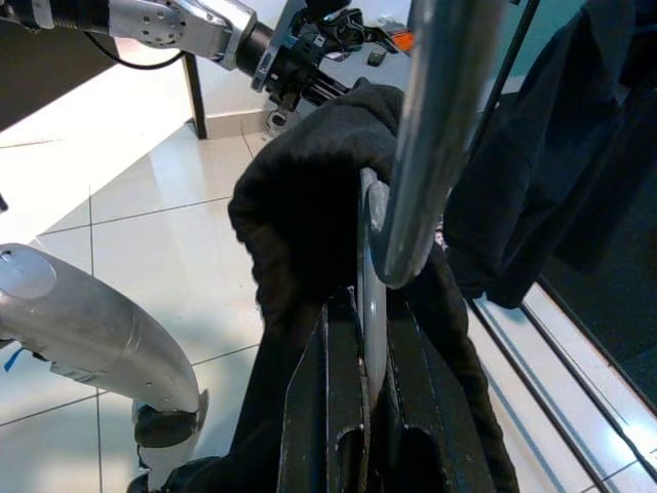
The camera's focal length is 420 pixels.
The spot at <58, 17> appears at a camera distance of 33.2 centimetres.
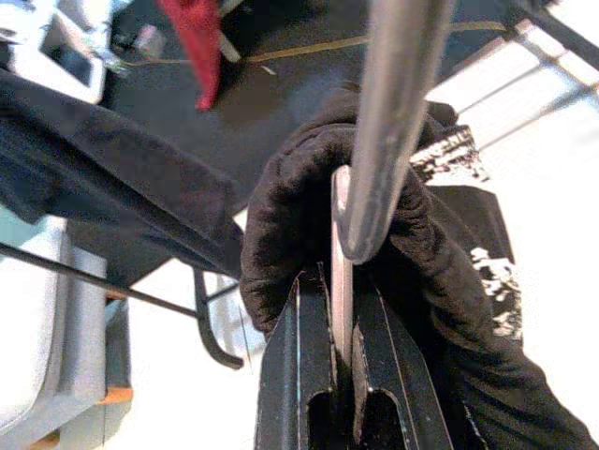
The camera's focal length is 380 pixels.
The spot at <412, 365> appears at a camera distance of 6.8 centimetres.
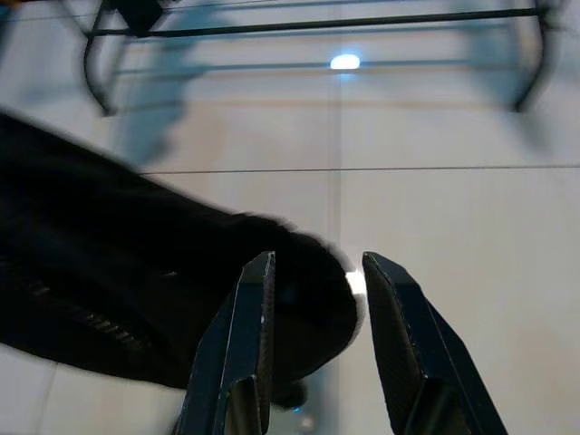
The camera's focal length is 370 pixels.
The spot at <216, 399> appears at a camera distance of 6.4 centimetres.
